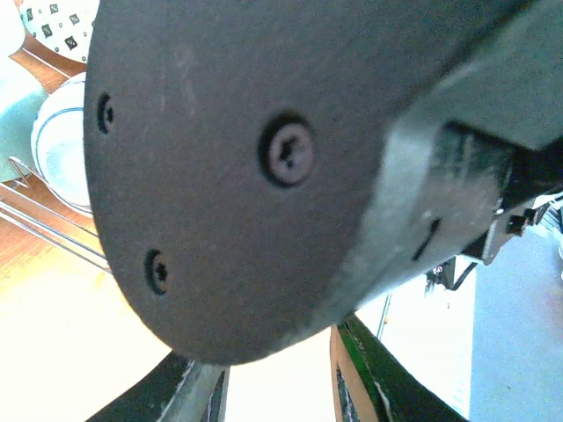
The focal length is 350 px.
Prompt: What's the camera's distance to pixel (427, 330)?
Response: Approximately 0.441 meters

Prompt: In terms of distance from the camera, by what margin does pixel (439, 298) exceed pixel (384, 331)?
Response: Approximately 0.069 meters

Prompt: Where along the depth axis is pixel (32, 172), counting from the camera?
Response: Approximately 0.283 meters

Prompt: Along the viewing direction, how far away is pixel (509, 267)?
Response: Approximately 0.601 meters

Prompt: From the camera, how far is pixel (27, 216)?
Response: Approximately 0.284 meters

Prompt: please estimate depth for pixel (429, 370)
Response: Approximately 0.411 meters

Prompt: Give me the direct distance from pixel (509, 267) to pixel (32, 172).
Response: Approximately 0.701 meters

